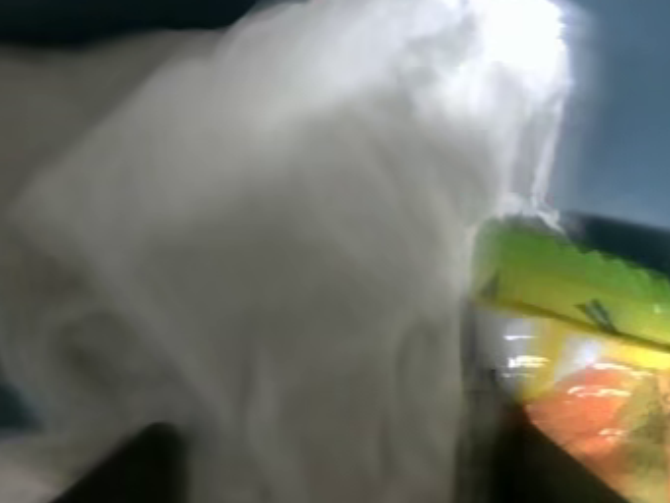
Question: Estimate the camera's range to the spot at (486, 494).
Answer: 10 centimetres

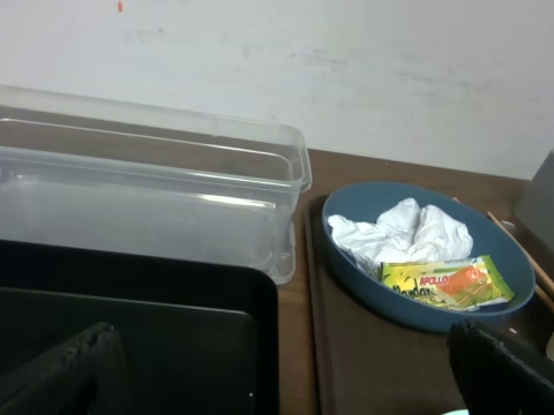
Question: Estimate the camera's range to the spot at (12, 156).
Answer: 27 centimetres

